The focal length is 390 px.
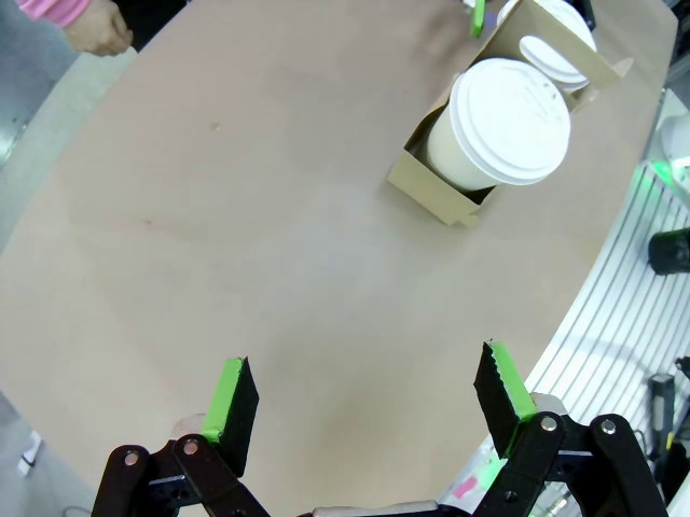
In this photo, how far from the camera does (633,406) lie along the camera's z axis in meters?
0.541

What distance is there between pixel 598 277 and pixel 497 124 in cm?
47.5

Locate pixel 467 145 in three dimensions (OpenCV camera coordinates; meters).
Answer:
(0.078, -0.075, 0.232)

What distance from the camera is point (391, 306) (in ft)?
1.287

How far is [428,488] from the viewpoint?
1.246 feet

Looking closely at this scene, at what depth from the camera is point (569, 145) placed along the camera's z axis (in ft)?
1.360

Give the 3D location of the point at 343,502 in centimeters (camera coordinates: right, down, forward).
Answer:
(-0.1, 26.2, 37.5)

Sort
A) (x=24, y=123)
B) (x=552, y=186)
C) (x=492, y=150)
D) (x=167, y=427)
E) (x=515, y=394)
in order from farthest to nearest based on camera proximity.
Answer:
(x=24, y=123), (x=552, y=186), (x=167, y=427), (x=492, y=150), (x=515, y=394)

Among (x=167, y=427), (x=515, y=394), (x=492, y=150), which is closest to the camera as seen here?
(x=515, y=394)

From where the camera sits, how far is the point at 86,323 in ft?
1.234

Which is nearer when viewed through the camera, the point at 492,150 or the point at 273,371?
the point at 492,150

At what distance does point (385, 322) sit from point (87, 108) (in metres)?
1.612

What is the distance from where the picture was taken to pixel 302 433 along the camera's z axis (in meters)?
0.379

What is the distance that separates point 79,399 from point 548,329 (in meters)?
0.553

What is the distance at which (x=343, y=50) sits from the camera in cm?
40.9

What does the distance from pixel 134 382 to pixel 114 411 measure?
49 millimetres

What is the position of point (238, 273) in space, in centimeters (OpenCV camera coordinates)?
(-10.8, 0.9, 38.8)

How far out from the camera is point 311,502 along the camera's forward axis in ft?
1.227

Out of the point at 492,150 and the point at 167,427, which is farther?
the point at 167,427

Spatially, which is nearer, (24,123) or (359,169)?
(359,169)

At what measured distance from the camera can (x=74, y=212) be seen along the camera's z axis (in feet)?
1.258

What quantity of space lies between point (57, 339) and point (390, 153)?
0.445 meters

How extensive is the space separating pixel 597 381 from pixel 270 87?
2.164 ft
